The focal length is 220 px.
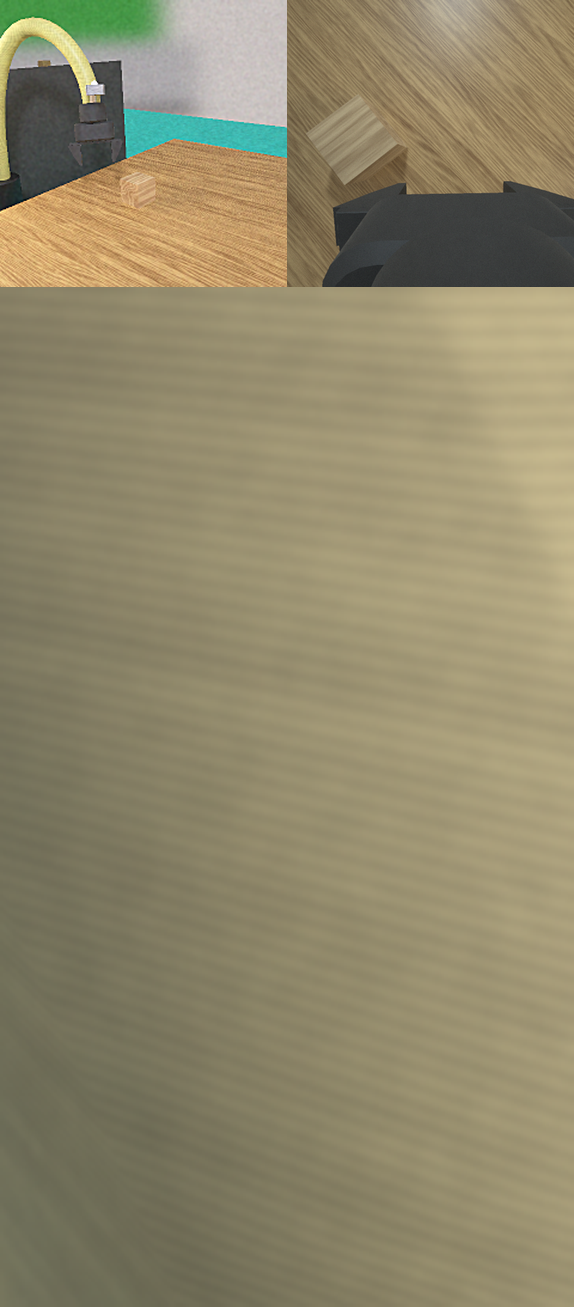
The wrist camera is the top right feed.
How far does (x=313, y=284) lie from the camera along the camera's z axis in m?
0.25

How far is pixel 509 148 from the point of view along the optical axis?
250mm

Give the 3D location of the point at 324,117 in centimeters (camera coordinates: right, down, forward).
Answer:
(-12.4, -3.1, 26.7)

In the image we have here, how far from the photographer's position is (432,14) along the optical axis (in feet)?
0.88

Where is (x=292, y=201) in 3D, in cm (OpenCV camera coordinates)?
(-15.6, 6.6, 26.1)

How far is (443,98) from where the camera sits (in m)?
0.26

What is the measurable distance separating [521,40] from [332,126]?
234 millimetres

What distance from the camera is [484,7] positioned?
26.6 cm

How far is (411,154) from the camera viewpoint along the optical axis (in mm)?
257

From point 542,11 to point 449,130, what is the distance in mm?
189

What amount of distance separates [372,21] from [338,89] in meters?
0.09

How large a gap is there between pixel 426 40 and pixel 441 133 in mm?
116

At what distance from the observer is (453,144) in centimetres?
25.4

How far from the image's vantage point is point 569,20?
25.8 cm

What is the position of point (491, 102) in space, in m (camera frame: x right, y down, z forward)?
(0.073, -0.049, 0.256)

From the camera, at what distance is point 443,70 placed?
10.34 inches

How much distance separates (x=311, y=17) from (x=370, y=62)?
9.3 cm
